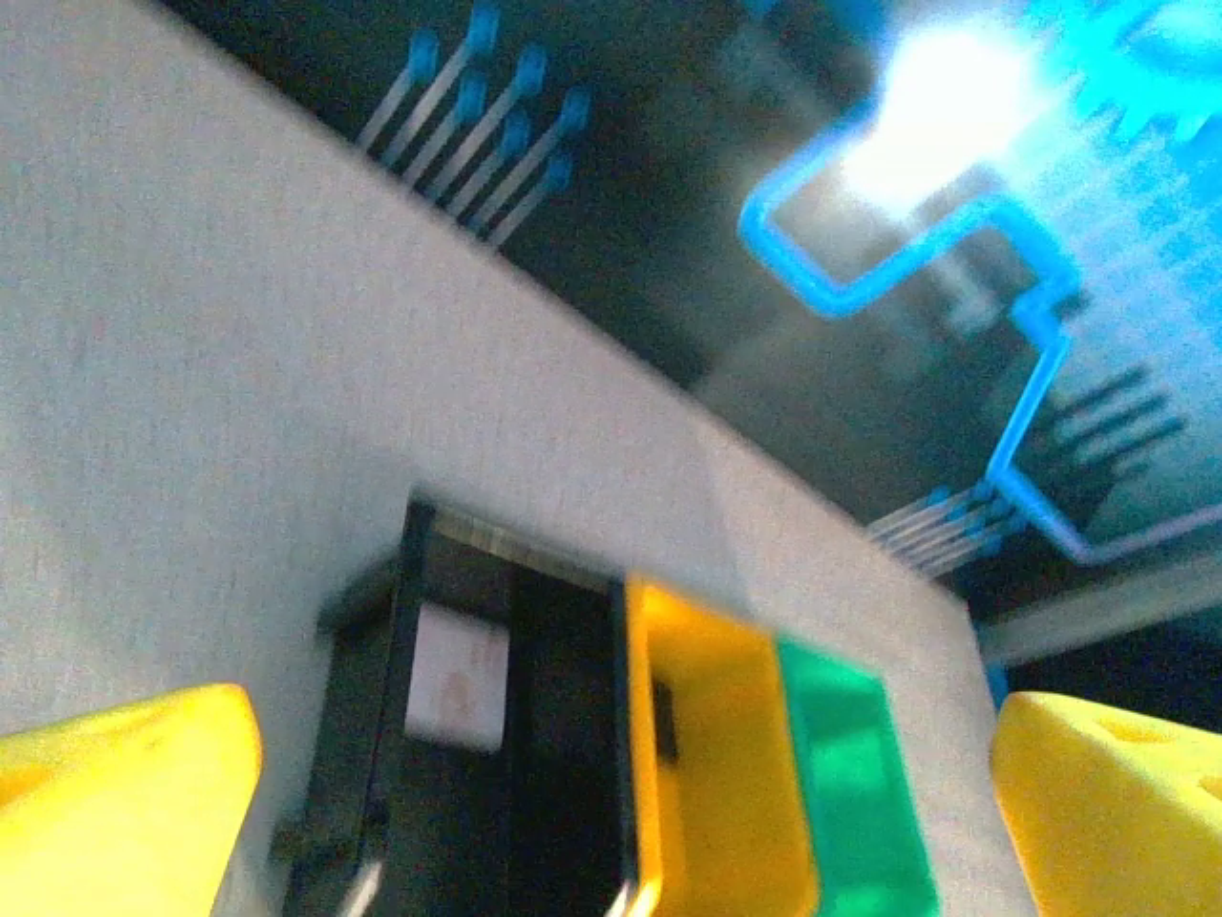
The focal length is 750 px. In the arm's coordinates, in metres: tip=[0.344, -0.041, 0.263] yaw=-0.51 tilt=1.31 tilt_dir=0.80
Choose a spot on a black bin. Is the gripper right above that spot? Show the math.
Black bin: at (478, 763)
Where the gripper would land: below the picture
Gap right in the picture ~ 0.133 m
Gap up in the picture ~ 0.088 m
Picture right, in the arm's axes = (cos(yaw), sin(yaw)) = (cos(-0.51), sin(-0.51)) = (0.873, -0.488)
Picture up, in the arm's axes = (-sin(yaw), cos(yaw)) = (0.488, 0.873)
Move = gap right * picture right + gap up * picture up = 0.133 * (0.873, -0.488) + 0.088 * (0.488, 0.873) = (0.159, 0.012) m
Goal = tip + move = (0.344, -0.041) + (0.159, 0.012) = (0.503, -0.029) m
Distance to move = sqrt(0.159**2 + 0.012**2) = 0.159 m
Lined up (within 0.02 m)? 0.159 >= 0.02, so no
